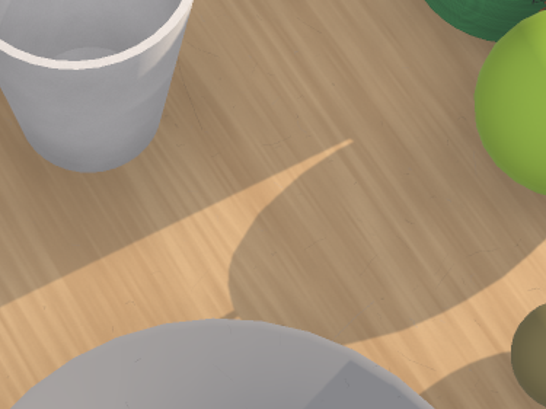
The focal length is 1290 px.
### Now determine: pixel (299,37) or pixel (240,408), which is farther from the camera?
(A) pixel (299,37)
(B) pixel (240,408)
(A)

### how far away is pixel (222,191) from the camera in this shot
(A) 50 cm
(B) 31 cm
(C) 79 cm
(A)

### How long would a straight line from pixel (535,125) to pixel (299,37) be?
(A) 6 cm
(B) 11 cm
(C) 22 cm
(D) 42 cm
(B)

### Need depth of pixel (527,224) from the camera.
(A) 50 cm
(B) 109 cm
(A)

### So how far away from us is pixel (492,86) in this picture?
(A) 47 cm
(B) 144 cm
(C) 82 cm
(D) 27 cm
(A)

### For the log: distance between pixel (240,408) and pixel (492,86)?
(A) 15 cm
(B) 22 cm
(A)

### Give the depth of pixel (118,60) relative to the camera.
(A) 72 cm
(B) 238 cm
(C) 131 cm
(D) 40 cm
(D)

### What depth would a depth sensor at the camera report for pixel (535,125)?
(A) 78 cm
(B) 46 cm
(B)

